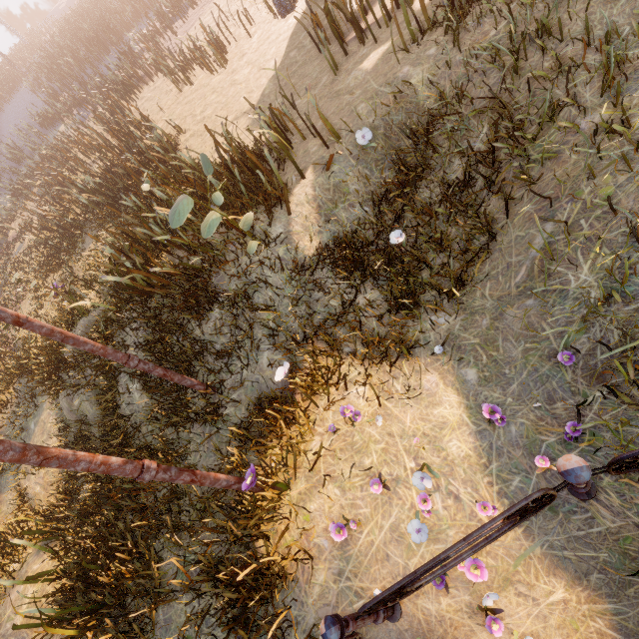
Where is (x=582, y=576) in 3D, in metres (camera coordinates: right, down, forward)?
(2.10, 2.06, 2.55)

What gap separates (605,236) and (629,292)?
1.73 ft

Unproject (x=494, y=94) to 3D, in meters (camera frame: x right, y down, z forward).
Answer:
(2.15, -2.76, 3.92)

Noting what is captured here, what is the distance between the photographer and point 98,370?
7.19 m

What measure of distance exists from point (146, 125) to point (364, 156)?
12.8 metres

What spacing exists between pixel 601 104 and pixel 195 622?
23.3 feet

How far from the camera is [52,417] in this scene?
9680mm

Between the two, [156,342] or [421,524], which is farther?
[156,342]

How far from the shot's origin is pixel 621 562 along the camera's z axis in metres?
2.47

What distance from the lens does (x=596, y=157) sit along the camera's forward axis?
3.07 m

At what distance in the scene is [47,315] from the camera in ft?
42.2

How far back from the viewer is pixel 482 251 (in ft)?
13.3

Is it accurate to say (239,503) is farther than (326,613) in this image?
Yes

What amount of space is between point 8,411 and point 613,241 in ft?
48.1

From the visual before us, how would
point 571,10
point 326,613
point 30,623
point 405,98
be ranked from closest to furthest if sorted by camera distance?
1. point 326,613
2. point 571,10
3. point 405,98
4. point 30,623

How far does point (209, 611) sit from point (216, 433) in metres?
2.42

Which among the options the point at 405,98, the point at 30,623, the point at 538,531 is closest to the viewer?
the point at 538,531

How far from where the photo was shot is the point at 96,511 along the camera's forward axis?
22.8ft

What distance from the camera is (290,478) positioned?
3.81 metres

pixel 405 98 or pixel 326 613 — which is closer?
pixel 326 613

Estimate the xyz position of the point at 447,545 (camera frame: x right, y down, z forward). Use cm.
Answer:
(121, 212, 300)

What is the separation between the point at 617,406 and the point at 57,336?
6.22 meters

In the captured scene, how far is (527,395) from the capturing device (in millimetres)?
3256
